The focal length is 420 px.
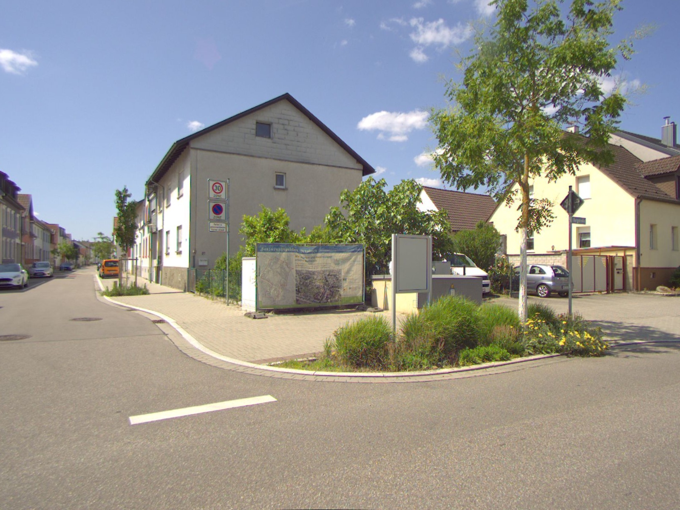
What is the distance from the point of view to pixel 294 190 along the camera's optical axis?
23508 mm

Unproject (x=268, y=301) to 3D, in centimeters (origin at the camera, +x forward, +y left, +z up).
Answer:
(1157, 201, -124)

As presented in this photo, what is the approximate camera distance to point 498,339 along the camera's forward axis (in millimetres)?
7454

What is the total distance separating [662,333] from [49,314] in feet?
51.7

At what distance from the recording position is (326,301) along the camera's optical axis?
492 inches

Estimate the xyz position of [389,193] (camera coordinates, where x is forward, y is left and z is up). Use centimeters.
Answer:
(1544, -178, 217)

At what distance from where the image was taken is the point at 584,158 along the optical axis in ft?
27.4

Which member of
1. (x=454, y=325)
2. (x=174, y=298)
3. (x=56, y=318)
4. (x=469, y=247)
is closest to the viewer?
(x=454, y=325)

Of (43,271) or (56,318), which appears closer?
(56,318)

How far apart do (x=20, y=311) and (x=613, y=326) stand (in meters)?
16.6

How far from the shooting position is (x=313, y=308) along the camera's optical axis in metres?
12.6

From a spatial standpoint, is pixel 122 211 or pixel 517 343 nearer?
pixel 517 343

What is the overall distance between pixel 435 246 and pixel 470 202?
27089mm

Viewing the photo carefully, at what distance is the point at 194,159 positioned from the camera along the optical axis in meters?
20.8

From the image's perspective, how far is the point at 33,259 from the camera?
200 ft

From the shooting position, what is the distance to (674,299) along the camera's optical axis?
18137 millimetres

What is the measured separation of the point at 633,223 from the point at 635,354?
781 inches

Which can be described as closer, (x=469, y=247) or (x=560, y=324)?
(x=560, y=324)

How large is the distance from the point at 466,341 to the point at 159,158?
21369 millimetres

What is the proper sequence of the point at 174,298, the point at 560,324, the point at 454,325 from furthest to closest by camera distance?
the point at 174,298
the point at 560,324
the point at 454,325

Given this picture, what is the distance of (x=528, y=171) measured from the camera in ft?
30.4

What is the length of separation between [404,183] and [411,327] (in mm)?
8754

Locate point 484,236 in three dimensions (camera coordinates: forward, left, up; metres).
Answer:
(19.36, -6.60, 0.82)
